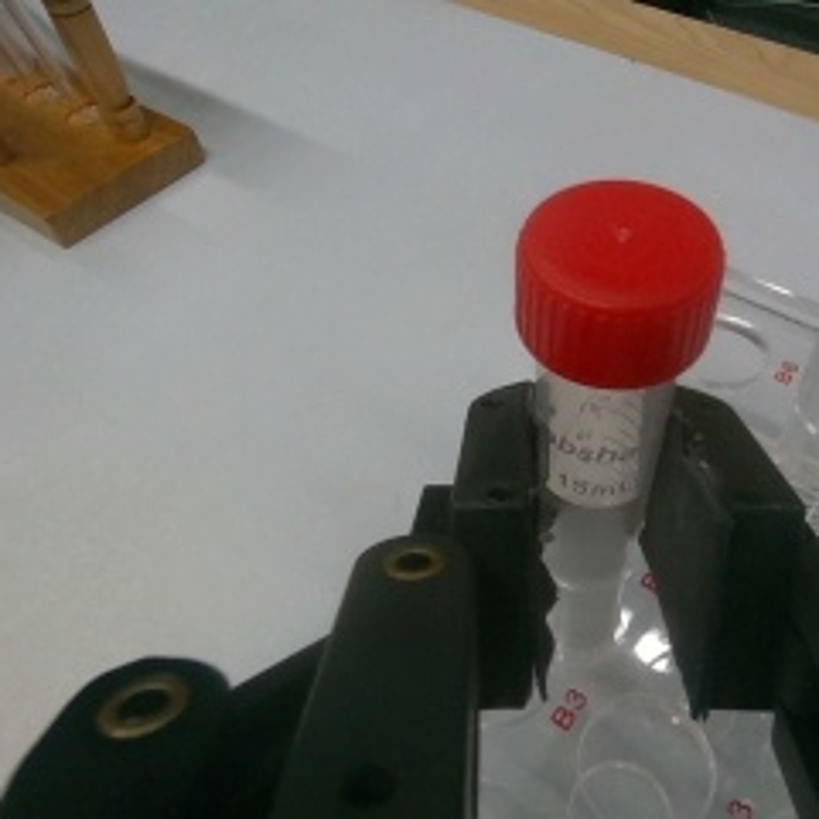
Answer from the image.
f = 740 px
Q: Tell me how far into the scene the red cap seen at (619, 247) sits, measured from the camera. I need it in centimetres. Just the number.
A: 6.3
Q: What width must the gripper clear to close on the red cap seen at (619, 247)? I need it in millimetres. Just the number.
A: 17
